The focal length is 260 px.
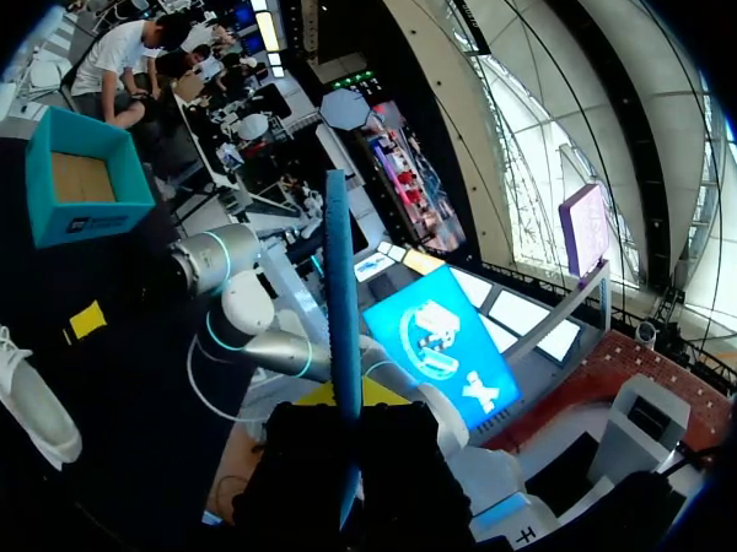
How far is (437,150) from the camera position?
557.4 cm

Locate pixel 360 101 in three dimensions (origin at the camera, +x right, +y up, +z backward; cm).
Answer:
(-10.9, 320.0, -397.6)

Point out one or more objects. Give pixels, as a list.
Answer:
- insole (339, 285)
- shoe (19, 389)

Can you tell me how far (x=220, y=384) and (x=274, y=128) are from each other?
607.0cm

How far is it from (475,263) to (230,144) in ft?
19.589

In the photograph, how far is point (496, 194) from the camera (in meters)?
5.294

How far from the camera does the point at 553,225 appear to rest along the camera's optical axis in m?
4.471

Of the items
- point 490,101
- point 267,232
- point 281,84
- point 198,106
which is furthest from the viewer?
point 281,84

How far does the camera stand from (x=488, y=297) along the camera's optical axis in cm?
377.8

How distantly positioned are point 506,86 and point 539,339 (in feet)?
16.587

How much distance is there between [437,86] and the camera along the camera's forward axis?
4.131 meters

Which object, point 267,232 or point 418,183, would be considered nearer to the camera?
point 267,232

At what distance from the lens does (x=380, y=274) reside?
6.653 m

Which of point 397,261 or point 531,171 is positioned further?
point 397,261

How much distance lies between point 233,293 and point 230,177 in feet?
6.693

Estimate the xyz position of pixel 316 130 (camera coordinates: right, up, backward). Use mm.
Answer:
(-1254, 3611, -5626)

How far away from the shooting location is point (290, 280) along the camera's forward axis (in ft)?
7.056

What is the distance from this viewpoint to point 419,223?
255.96 inches
